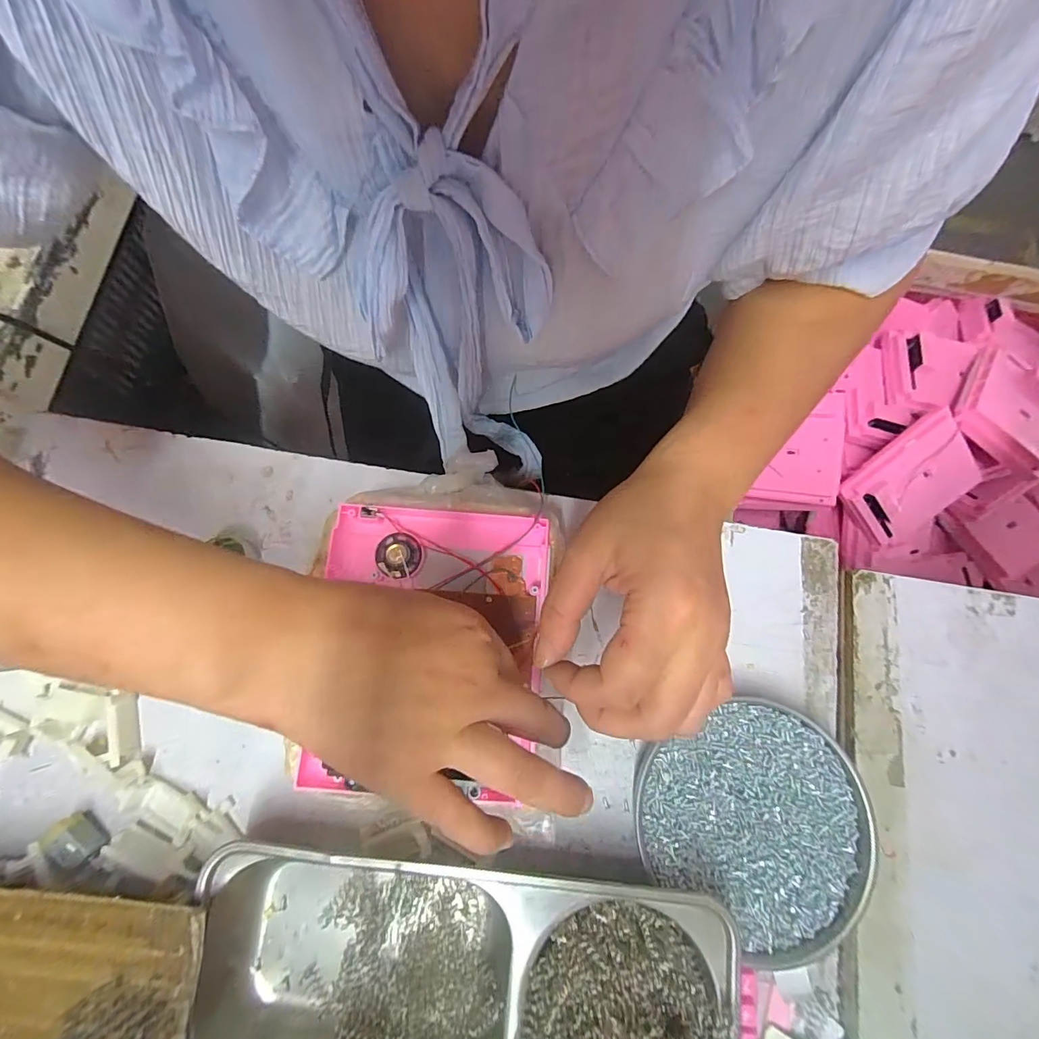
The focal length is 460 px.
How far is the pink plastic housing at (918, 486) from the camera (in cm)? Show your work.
Edges: (861, 529), (965, 439)
Physical span ≈ 18.4 cm
Span in pixels = √((965 - 861)² + (529 - 439)²) = 138 px
Depth = focal length × physical span / span in pixels = 460 × 18.4 / 138 = 61.3 cm
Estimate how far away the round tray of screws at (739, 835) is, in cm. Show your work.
Edges: (753, 697), (755, 968)
Physical span ≈ 16.0 cm
Span in pixels = √((755 - 753)² + (968 - 697)²) = 271 px
Depth = focal length × physical span / span in pixels = 460 × 16.0 / 271 = 27.2 cm
